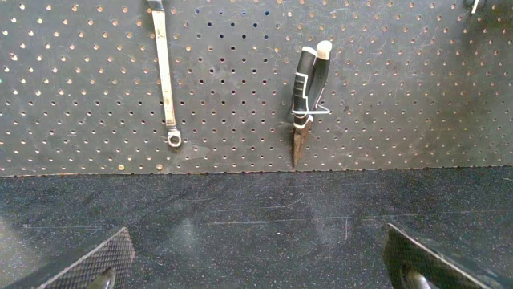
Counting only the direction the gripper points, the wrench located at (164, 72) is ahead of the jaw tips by 23.7 cm.
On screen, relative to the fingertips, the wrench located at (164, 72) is higher.
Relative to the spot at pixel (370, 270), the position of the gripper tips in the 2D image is higher.
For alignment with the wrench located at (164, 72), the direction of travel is left.
